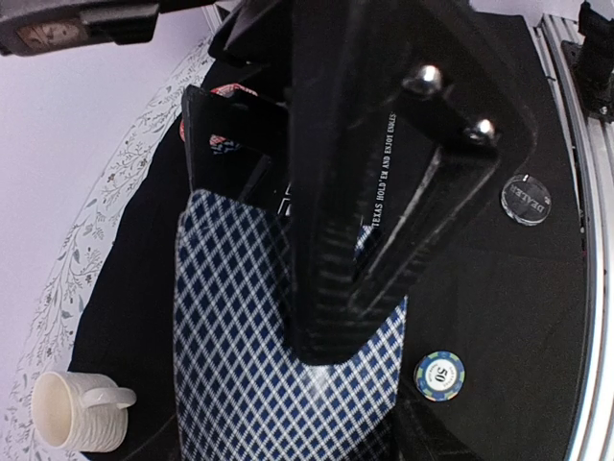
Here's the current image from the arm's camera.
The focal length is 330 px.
[request] Point (x=104, y=303) or point (x=505, y=296): which one is nearer the camera?
[reply] point (x=505, y=296)
[request] Could you estimate how far point (x=234, y=292) is from the camera? In cm, please. Just the number.
[reply] 6.5
[request] does point (x=504, y=345) sit further than 40 centimeters away from the lens
(Y/N)
[reply] N
